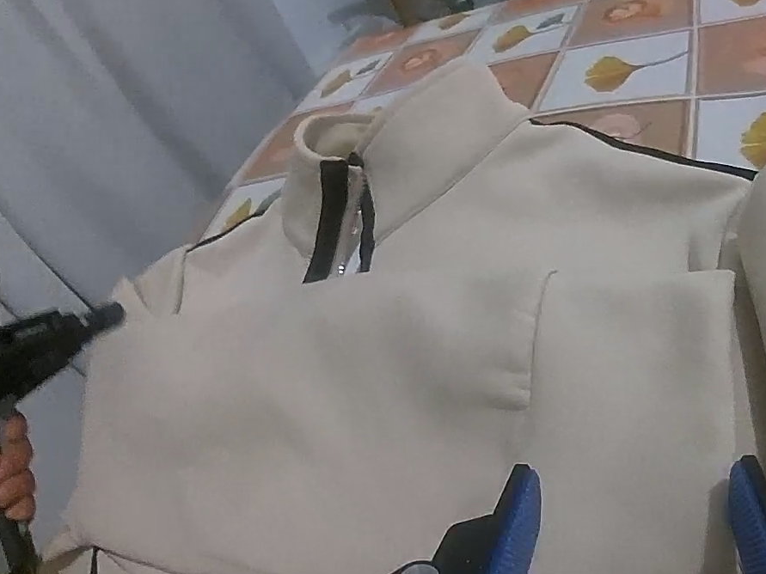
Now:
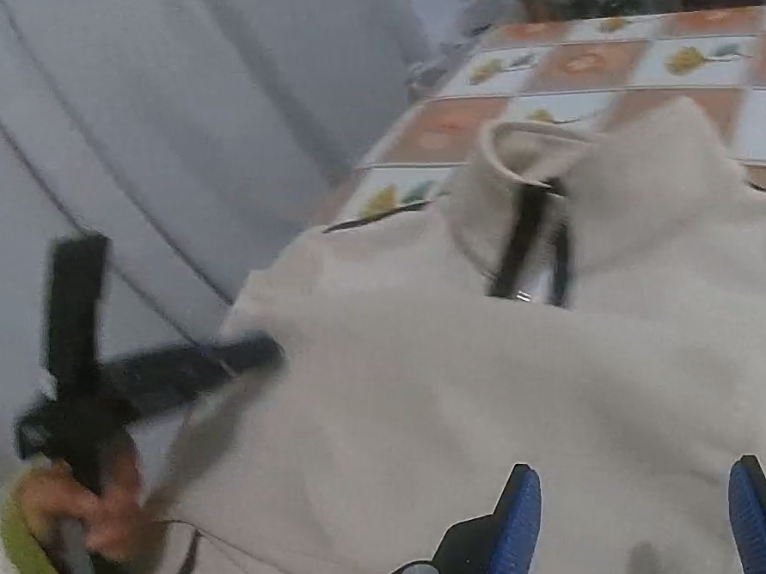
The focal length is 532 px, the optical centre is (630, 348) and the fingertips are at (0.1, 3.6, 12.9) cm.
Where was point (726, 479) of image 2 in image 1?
[522, 404]
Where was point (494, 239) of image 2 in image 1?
[310, 221]
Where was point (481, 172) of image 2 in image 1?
[296, 162]
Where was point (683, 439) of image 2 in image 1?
[475, 368]
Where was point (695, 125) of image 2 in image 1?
[477, 78]
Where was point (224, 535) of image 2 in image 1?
[116, 546]
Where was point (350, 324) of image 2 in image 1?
[203, 328]
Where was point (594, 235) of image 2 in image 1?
[391, 197]
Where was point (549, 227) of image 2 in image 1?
[354, 199]
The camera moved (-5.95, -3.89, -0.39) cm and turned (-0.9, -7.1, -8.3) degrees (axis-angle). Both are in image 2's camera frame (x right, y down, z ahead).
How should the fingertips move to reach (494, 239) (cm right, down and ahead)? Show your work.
Same point in image 1: (310, 221)
Lens distortion: too large to triangulate
Depth by eye ≈ 26.9 cm
Right of the camera ≈ -7.2 cm
Down from the camera ≈ -5.7 cm
From the fingertips = (right, down, depth) - fingertips = (-7.2, -5.7, 26.9) - (0.1, 3.6, 12.9) = (-7.3, -9.3, 14.0) cm
Between the fingers? no
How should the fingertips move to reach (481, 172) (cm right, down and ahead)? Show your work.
Same point in image 1: (296, 162)
Lens distortion: too large to triangulate
Depth by eye ≈ 26.6 cm
Right of the camera ≈ -8.0 cm
Down from the camera ≈ -9.4 cm
From the fingertips = (right, down, depth) - fingertips = (-8.0, -9.4, 26.6) - (0.1, 3.6, 12.9) = (-8.1, -13.0, 13.7) cm
Between the fingers? no
